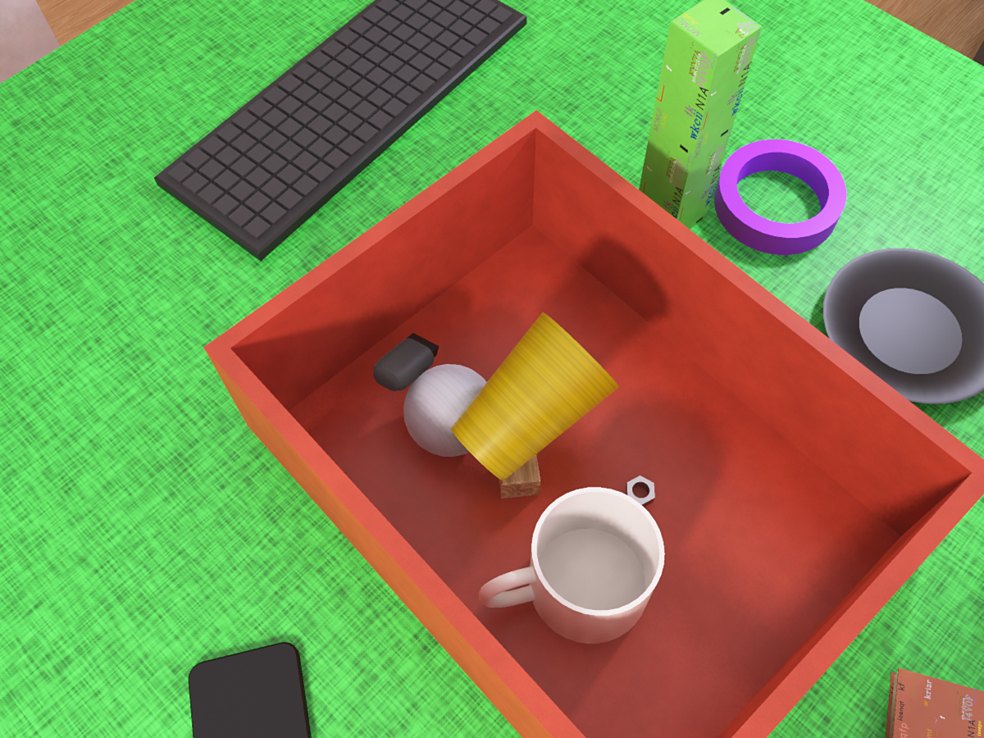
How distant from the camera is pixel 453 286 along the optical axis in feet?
2.548

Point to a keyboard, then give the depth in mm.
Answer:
(334,115), 850 mm

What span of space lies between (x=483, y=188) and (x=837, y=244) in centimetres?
30.9

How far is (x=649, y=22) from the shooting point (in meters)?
0.924

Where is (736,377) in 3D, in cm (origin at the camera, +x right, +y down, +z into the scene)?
(18.2, 0.6, 70.6)

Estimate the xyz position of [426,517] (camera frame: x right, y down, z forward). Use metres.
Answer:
(-0.047, 0.107, 0.682)

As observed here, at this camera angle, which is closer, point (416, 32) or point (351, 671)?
point (351, 671)

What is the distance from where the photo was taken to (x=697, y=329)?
2.317ft

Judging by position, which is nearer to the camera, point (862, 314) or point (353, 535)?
point (353, 535)

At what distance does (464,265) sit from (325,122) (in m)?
0.200

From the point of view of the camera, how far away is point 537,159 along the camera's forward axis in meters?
0.731

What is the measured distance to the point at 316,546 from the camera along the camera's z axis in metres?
0.676

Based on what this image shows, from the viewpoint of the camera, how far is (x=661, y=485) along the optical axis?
2.268 ft

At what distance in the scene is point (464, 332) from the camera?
756 mm

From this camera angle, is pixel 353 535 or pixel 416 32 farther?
pixel 416 32

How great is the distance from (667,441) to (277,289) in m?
0.337

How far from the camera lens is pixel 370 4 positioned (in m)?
0.922

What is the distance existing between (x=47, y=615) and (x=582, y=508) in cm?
37.5

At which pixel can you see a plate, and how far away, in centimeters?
(911, 322), 75.3 centimeters
